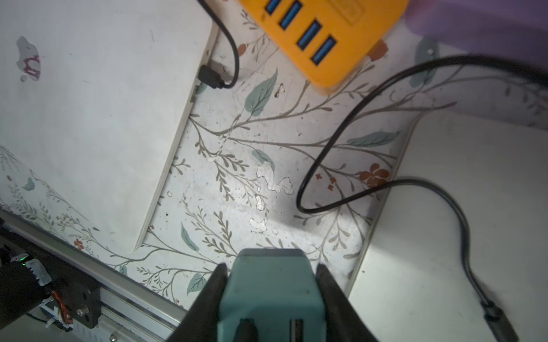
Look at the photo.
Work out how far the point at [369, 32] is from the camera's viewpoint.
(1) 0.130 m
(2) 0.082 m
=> 2
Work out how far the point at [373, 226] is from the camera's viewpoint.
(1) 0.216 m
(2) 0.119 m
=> 2
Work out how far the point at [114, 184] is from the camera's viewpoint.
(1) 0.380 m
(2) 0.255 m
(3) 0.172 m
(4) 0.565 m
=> 3
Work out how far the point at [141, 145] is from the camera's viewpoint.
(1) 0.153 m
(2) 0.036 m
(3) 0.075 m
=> 1
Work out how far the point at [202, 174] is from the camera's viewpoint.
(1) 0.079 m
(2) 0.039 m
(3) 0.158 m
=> 3
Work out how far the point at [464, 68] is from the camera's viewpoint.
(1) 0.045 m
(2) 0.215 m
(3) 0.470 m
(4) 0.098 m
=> 4
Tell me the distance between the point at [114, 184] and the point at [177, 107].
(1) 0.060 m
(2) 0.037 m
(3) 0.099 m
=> 3
